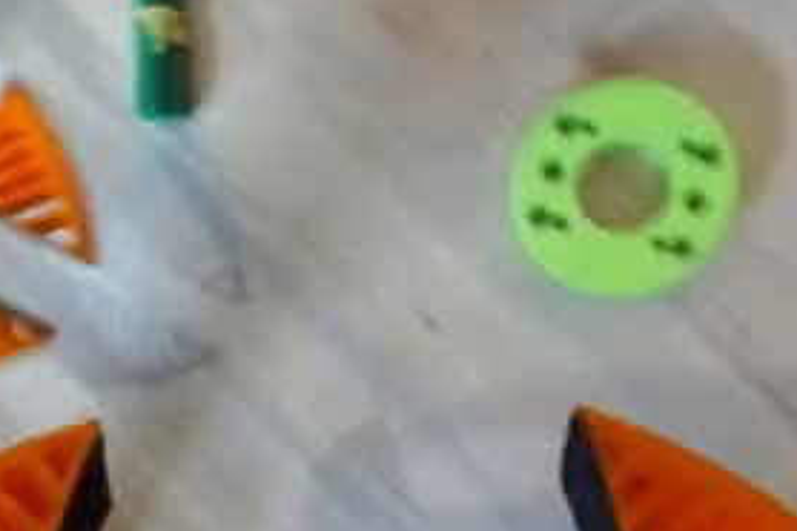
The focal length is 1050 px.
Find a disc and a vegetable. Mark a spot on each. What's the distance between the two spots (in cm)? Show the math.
Disc: pixel (629, 190), depth ≈ 43.9 cm
Vegetable: pixel (159, 4), depth ≈ 45.3 cm
Difference across the image ≈ 21.5 cm
Depth difference = 45.3 − 43.9 = 1.4 cm
Total distance = √(difference across the image² + depth difference²) = √(21.5² + 1.4²) = 21.5 cm
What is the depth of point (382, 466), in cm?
46.5
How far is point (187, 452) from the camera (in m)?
0.481
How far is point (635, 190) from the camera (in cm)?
43.8
